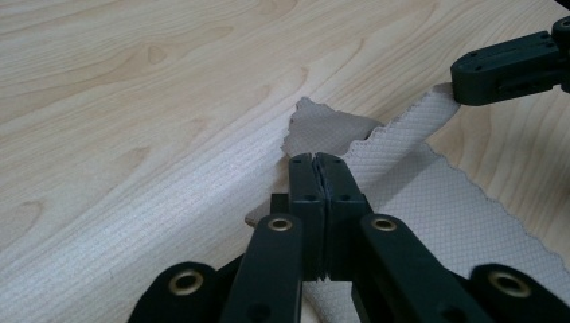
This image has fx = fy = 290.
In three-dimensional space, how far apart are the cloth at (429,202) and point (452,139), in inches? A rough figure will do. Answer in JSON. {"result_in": 2}
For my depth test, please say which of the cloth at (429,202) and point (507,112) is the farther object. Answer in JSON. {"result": "point (507,112)"}
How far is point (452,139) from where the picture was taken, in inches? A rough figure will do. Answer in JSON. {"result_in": 8}
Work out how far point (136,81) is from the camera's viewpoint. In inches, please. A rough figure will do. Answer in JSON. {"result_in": 7}
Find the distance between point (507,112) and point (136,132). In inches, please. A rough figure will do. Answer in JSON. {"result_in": 10}
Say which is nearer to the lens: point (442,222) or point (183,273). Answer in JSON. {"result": "point (183,273)"}
